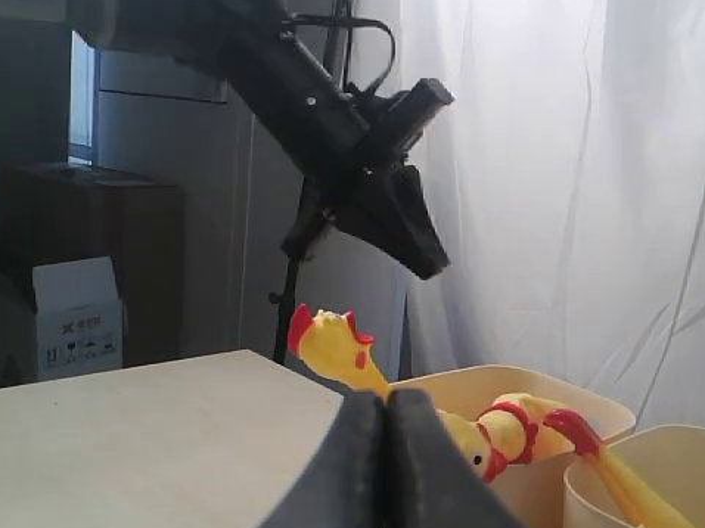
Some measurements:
<question>which is nearer, the surface at (x=332, y=50) or the surface at (x=129, y=376)</question>
<answer>The surface at (x=129, y=376).</answer>
<question>Quick sanity check: the surface at (x=11, y=146) more than 1 m out from the camera?</question>
<answer>Yes.</answer>
<question>The surface at (x=179, y=322) closer than the surface at (x=460, y=199)?</question>
<answer>No.</answer>
<question>Which is nearest the camera out of the surface at (x=214, y=232) and the surface at (x=646, y=129)?</question>
<answer>The surface at (x=646, y=129).</answer>
<question>What's the 3D distance the surface at (x=129, y=376) to the surface at (x=332, y=50)? (Unit: meters) No need to be exact.</question>
<answer>Around 0.7 m.</answer>
